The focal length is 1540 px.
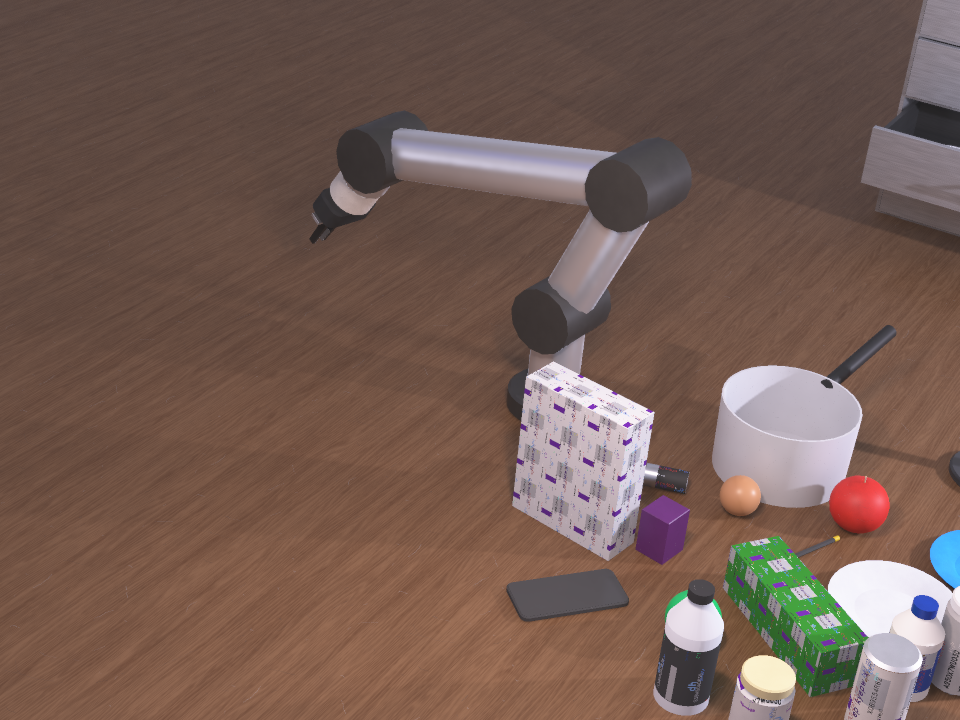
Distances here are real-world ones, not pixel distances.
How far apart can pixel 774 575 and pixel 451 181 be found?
0.75 meters

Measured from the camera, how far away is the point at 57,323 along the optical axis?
246.1cm

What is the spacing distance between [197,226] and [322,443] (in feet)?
2.36

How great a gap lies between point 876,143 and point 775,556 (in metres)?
1.12

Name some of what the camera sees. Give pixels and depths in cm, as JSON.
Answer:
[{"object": "jar", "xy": [763, 690], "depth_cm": 172.2}, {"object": "battery", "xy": [666, 478], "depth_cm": 217.7}]

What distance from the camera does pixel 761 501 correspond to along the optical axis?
7.178ft

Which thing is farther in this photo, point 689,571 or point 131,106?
point 131,106

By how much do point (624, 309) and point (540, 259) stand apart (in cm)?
21.6

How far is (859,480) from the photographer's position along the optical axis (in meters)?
2.12

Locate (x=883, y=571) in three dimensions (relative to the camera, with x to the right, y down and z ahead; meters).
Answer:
(0.536, 0.281, 2.050)

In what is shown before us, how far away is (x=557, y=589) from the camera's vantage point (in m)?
1.98

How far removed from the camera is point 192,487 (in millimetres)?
2118

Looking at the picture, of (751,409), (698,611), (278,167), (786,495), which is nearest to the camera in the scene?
(698,611)

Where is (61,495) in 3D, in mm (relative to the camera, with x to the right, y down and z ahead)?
(-564, 183, 2080)

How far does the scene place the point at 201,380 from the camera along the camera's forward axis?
2.35 meters

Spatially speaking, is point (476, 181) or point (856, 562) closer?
point (856, 562)

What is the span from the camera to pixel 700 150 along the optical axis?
3262 mm

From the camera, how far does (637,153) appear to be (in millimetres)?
2063
